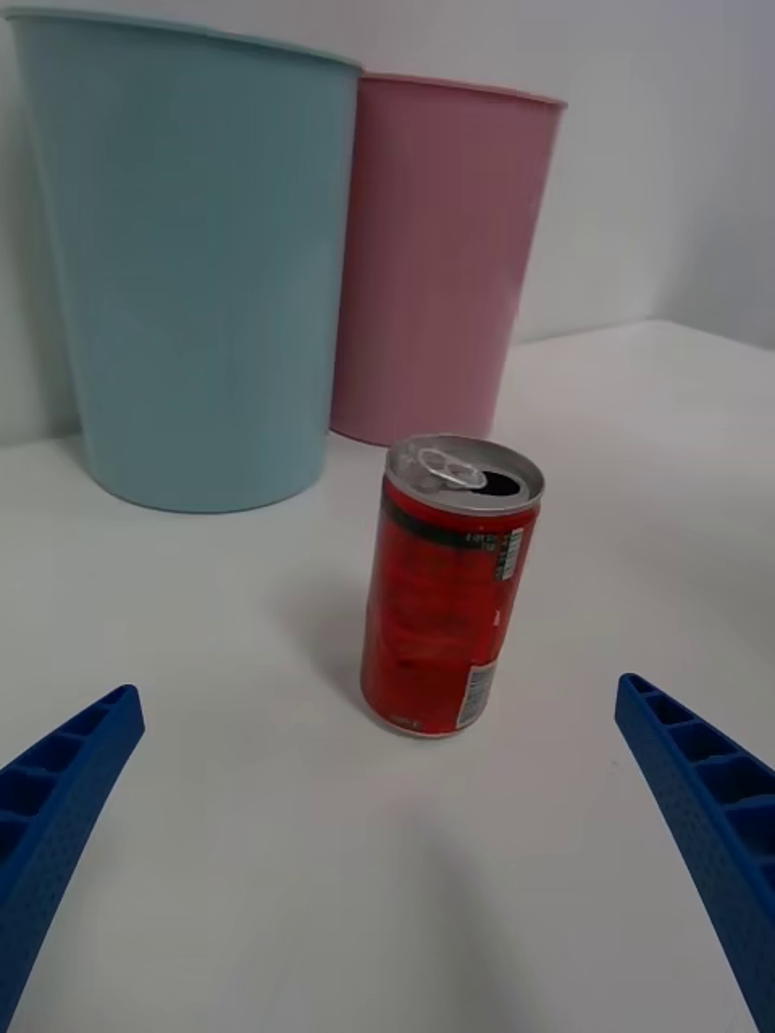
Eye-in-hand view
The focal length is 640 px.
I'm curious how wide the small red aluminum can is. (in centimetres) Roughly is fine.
5
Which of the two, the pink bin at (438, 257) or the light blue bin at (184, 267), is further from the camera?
pink bin
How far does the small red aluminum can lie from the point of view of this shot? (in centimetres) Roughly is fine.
20
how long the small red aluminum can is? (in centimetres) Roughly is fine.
11
